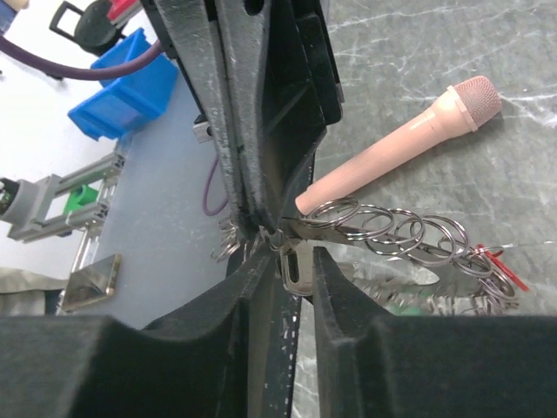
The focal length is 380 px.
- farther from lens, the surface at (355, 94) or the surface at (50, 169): the surface at (50, 169)
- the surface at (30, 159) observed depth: 215.4 cm
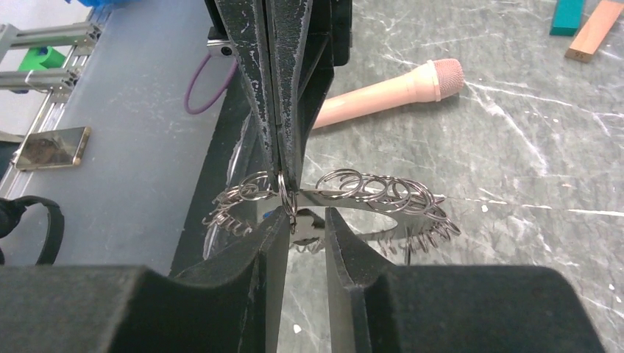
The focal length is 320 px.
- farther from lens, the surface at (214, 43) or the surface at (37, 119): the surface at (37, 119)
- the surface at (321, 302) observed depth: 35.9 cm
